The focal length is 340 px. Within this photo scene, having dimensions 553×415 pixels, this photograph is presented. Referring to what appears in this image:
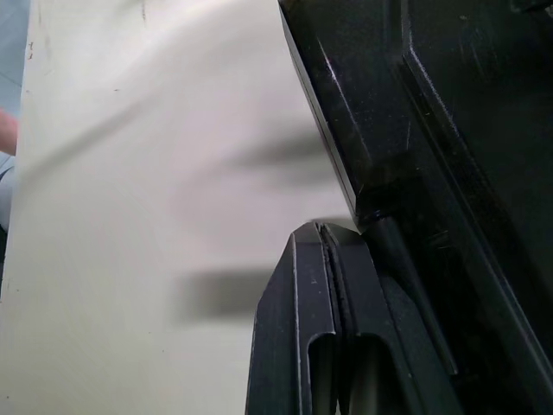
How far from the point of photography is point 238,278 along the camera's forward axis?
10.3 centimetres

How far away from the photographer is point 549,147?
0.218 feet

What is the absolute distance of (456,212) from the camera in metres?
0.069

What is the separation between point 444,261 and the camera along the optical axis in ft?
0.226

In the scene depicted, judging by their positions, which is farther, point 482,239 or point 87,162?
point 87,162

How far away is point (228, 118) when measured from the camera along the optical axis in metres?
0.123

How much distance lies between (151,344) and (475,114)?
0.344 ft

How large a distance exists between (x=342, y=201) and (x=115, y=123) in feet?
0.349

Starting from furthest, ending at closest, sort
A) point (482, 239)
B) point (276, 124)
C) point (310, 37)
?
point (276, 124), point (310, 37), point (482, 239)

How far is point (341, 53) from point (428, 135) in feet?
0.099

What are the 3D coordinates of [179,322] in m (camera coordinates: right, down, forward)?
(-0.028, 0.035, 0.103)

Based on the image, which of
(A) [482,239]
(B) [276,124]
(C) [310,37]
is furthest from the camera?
(B) [276,124]

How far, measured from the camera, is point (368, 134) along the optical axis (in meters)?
0.078

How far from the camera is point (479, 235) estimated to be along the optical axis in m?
0.066

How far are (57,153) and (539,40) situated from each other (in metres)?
0.174

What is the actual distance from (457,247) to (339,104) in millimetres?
42

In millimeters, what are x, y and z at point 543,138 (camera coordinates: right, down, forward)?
(54, -14, 67)

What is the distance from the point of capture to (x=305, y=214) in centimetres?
10.4

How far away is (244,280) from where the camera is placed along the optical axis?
102mm

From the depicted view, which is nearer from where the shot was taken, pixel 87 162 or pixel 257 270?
pixel 257 270

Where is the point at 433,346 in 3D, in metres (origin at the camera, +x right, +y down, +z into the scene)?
(0.029, 0.025, 0.060)

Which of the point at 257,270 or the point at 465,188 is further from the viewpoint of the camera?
the point at 257,270

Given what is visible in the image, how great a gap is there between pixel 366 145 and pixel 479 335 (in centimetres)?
4.5
